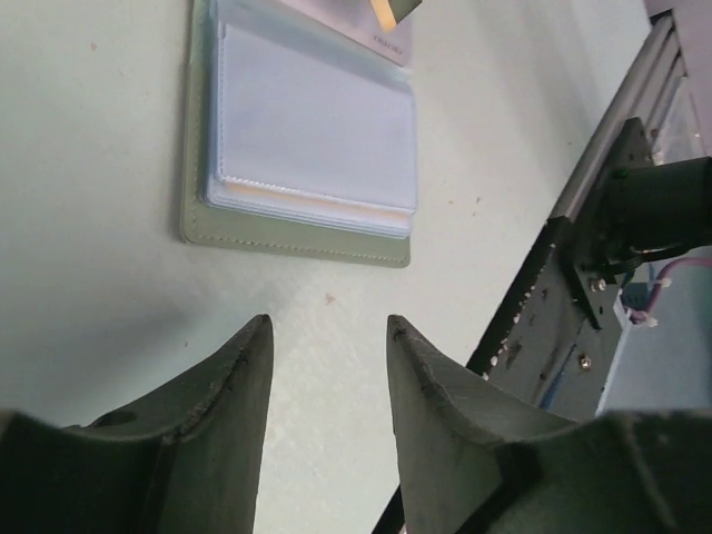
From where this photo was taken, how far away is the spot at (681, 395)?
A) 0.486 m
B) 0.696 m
A

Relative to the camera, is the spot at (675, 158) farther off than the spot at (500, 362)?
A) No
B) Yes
B

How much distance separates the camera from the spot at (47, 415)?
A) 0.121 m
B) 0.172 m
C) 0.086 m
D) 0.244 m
A

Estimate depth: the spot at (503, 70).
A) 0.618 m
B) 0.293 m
B

